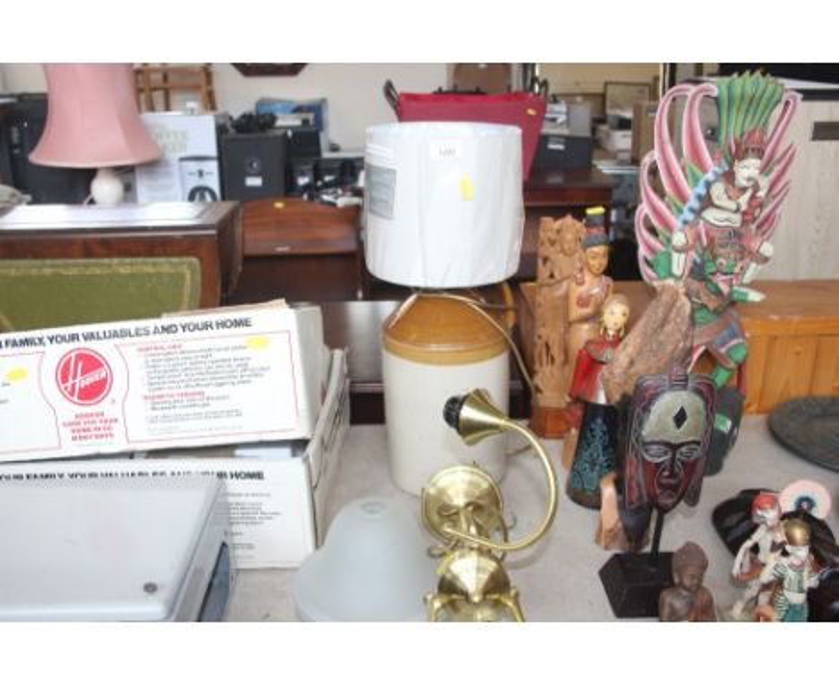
Can you measure the table lamp @ (432,251) to the african mask @ (667,440)? Answer: Around 0.46 m.
What is the depth value of the spot at pixel (11,528)? Answer: Maybe 1.58 m.
1.1 m — is the table lamp @ (432,251) closer than that to the camera? (Y/N) Answer: N
How far is it from the white lamp shade @ (443,203) over to the spot at pixel (203,372)? Answer: That's roughly 0.43 m.
How much more distant than the african mask @ (667,440) is the carved wooden figure @ (717,217)? Answer: 0.41 m more distance.
Find the depth of the white lamp shade @ (443,203). Answer: Depth: 1.78 m.
Range to the spot at pixel (201,398)? Answer: Approximately 1.72 m.
